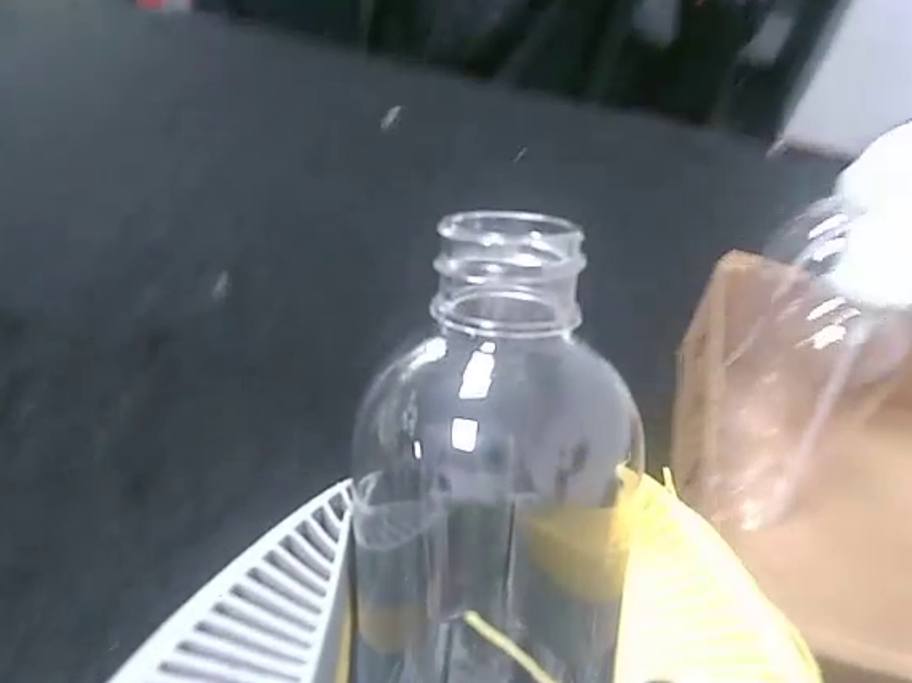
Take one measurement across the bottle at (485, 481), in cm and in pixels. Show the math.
Physical size ≈ 3.8 cm
Edge pixels: (355, 481), (620, 481)
Apparent size = 620 − 355 = 265 px
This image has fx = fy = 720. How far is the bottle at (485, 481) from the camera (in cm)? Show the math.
Distance from the camera = focal length × physical size ÷ apparent size = 720 × 3.8 ÷ 265 = 10.3 cm
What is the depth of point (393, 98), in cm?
44.3
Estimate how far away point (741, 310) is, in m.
0.265
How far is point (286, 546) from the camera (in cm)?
10.3
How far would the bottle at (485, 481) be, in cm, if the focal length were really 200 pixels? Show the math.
Distance from the camera = focal length × physical size ÷ apparent size = 200 × 3.8 ÷ 265 = 2.9 cm
